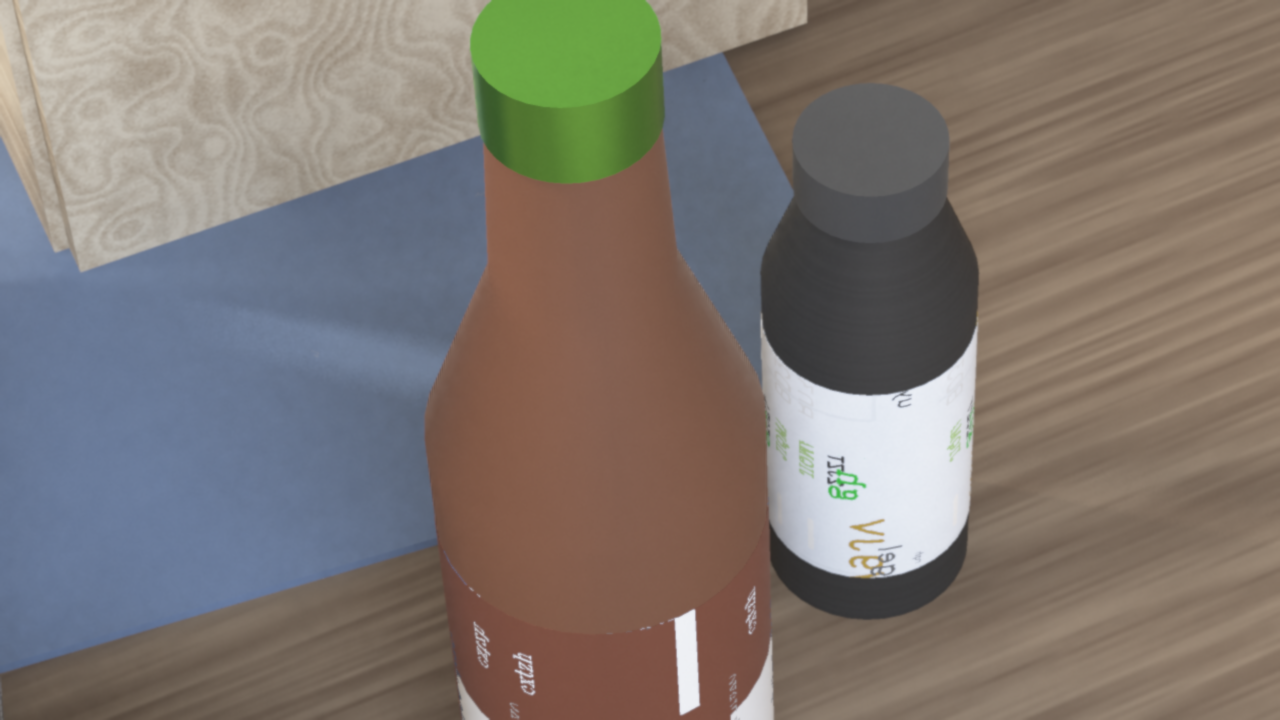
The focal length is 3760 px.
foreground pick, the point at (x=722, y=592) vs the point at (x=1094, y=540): point at (x=722, y=592)
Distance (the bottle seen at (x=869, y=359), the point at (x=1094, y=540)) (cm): 10.1
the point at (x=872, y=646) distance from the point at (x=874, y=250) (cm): 10.9
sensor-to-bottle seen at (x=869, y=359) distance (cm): 73.3
